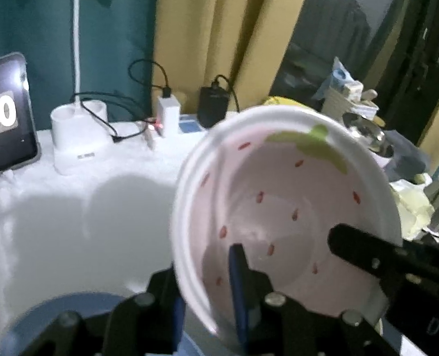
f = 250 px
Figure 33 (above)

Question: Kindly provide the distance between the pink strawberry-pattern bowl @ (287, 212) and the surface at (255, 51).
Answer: About 334mm

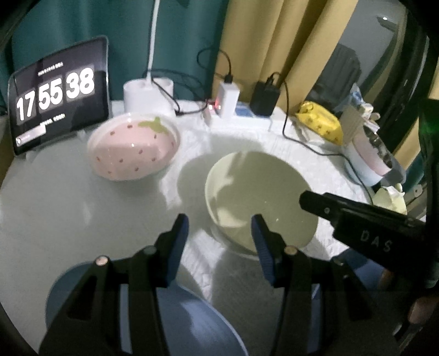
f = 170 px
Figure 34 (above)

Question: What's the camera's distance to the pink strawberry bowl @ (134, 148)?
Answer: About 217mm

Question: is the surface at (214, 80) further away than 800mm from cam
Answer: No

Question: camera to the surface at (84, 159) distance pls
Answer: About 195mm

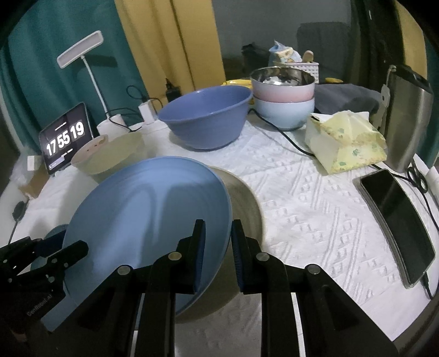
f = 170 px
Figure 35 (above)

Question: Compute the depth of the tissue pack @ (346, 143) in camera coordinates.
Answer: About 155mm

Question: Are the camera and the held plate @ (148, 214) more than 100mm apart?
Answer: Yes

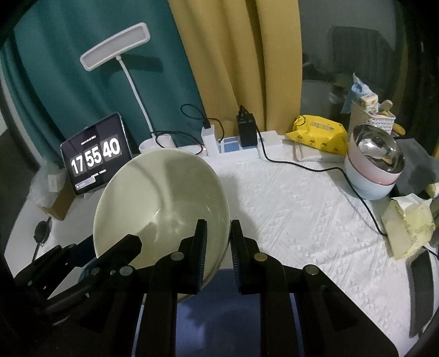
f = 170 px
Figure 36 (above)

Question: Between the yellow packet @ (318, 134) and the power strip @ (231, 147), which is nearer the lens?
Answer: The yellow packet

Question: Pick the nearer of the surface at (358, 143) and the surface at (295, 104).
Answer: The surface at (358, 143)

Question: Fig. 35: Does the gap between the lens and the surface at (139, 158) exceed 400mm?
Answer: No

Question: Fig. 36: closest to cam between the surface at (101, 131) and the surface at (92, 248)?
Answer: The surface at (92, 248)

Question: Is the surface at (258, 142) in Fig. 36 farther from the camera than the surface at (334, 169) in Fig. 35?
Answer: Yes

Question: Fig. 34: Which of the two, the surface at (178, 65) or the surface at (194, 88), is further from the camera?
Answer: The surface at (194, 88)

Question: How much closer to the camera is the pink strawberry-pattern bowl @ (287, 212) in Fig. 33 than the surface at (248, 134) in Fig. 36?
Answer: 190mm

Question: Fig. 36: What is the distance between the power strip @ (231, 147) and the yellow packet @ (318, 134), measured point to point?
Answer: About 195mm

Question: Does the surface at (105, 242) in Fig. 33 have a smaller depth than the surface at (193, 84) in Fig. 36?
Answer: Yes

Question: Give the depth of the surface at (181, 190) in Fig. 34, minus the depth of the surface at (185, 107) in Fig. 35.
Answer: -104mm

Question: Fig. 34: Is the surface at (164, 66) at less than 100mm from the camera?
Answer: No

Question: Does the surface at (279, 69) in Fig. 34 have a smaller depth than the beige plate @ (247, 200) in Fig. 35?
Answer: No

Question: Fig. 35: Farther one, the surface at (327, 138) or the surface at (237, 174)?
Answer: The surface at (237, 174)

